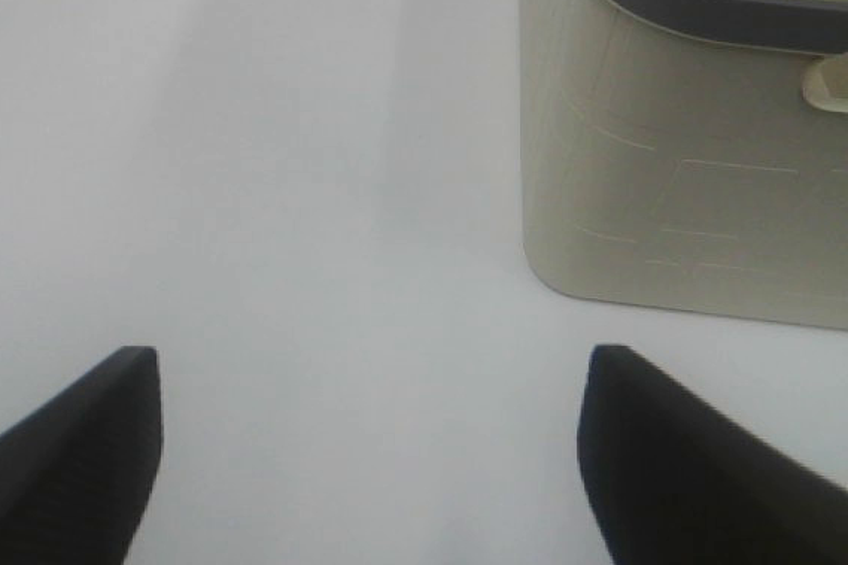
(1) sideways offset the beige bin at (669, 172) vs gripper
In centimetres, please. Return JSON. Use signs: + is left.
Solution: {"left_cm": -13.1}
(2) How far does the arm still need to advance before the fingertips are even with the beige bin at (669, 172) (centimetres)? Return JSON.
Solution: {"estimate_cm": 19.8}
